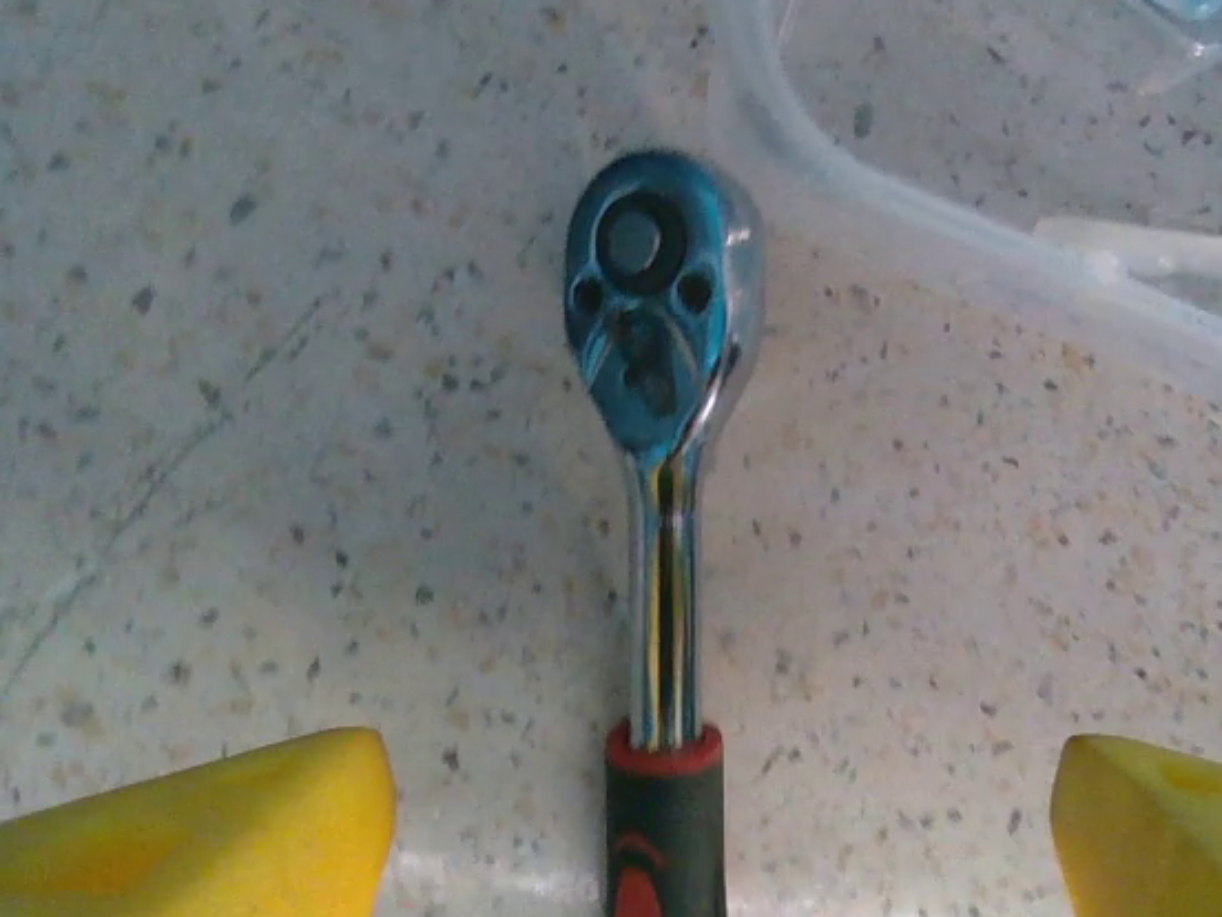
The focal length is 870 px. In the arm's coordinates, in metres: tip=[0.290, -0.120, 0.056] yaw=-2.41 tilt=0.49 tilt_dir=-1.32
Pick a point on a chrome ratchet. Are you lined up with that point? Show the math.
Chrome ratchet: pixel (658, 311)
Where the gripper would land: (667, 690)
Gap right in the image: about -0.002 m
Gap up in the image: about 0.053 m
Image right, in the arm's axes = (cos(yaw), sin(yaw)) = (cos(-2.41), sin(-2.41)) = (-0.744, -0.668)
Image up, in the arm's axes = (-sin(yaw), cos(yaw)) = (0.668, -0.744)
Move = gap right * image right + gap up * image up = -0.002 * (-0.744, -0.668) + 0.053 * (0.668, -0.744) = (0.037, -0.038) m
Goal = tip + move = (0.290, -0.120) + (0.037, -0.038) = (0.327, -0.158) m
Distance to move = sqrt(0.037^2 + (-0.038)^2) = 0.053 m
Lined up (within 0.02 m)? 0.053 >= 0.02, so no
